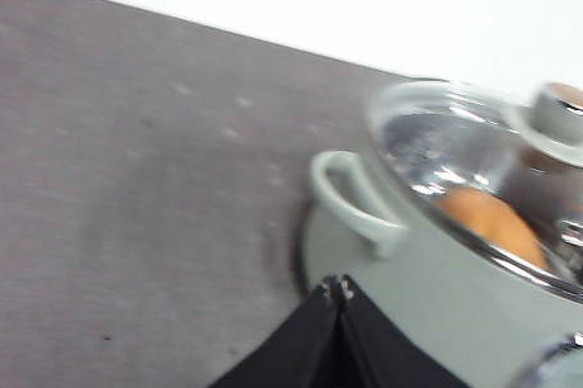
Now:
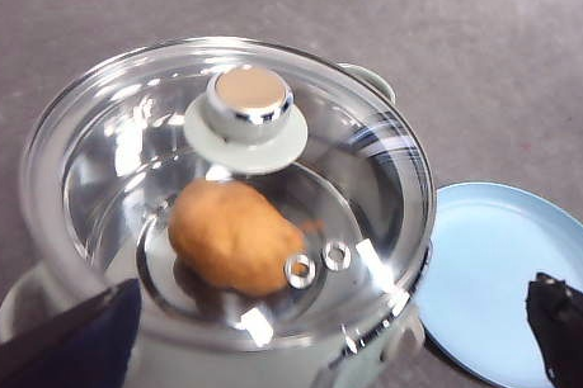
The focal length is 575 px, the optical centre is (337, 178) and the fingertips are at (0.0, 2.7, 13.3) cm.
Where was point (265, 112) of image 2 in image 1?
out of view
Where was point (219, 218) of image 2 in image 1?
[484, 210]
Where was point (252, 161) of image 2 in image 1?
[551, 149]
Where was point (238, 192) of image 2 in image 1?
[504, 205]
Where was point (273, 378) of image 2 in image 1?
[499, 316]
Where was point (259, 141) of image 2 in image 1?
[563, 140]
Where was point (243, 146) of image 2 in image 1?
[549, 138]
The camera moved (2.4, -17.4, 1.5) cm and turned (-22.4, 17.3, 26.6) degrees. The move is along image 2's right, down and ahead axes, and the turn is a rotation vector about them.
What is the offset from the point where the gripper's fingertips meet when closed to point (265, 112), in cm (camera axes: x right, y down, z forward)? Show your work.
Match in image 1: out of view, so can't triangulate
Estimated depth ≈ 30.8 cm
Right of the camera = (x − centre x) × depth / focal length = (265 − 337) × 30.8 / 575 = -3.9 cm
Down from the camera = (y − centre y) × depth / focal length = (112 − 178) × 30.8 / 575 = -3.5 cm
From the fingertips = (right, down, depth) − fingertips = (-3.9, -3.5, 30.8) − (0.0, 2.7, 13.3) = (-3.9, -6.2, 17.5) cm
Would the fingertips close on that exact spot? no
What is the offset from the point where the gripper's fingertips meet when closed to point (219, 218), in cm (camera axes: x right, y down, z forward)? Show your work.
Match in image 1: (484, 210)
Lens distortion: small
Without the rotation = (484, 210) rotated by (22.4, -17.3, -26.6) degrees = (260, -46)
Disparity in y = -46 − 218 = -264 px
Pixels from centre = -46 − 178 = -224 px
Depth = (focal length × move down − pixels from centre × move ahead) / disparity = (575 × (-17.4) − (-224) × 1.5) / (-264) = (-10005 − (-336)) / (-264) = -9669 / (-264) = 36.6 cm
Right of the camera = (x − centre x) × depth / focal length = (219 − 337) × 36.6 / 575 = -7.5 cm
Down from the camera = (y − centre y) × depth / focal length = (218 − 178) × 36.6 / 575 = 2.5 cm
From the fingertips = (right, down, depth) − fingertips = (-7.5, 2.5, 36.6) − (0.0, 2.7, 13.3) = (-7.5, -0.2, 23.3) cm
Would the fingertips close on that exact spot? no
